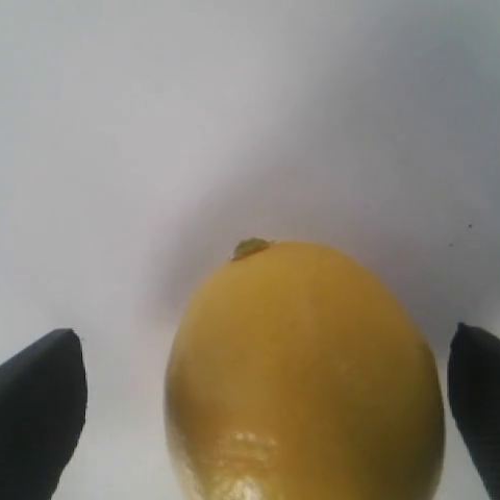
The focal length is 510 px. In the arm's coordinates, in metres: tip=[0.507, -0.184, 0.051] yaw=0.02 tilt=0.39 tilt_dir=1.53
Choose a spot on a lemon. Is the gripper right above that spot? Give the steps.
Lemon: pixel (305, 365)
Where the gripper would land: (269, 363)
Gap right in the picture: about 0.005 m
Gap up in the picture: about 0.007 m
Picture right, in the arm's axes = (cos(yaw), sin(yaw)) = (cos(0.02), sin(0.02)) = (1.000, 0.020)
Picture up, in the arm's axes = (-sin(yaw), cos(yaw)) = (-0.020, 1.000)
Move = gap right * picture right + gap up * picture up = 0.005 * (1.000, 0.020) + 0.007 * (-0.020, 1.000) = (0.005, 0.007) m
Target = tip + move = (0.507, -0.184) + (0.005, 0.007) = (0.512, -0.177) m
Length of the move = sqrt(0.005^2 + 0.007^2) = 0.009 m
Lined up (within 0.02 m)? 0.009 < 0.02, so yes
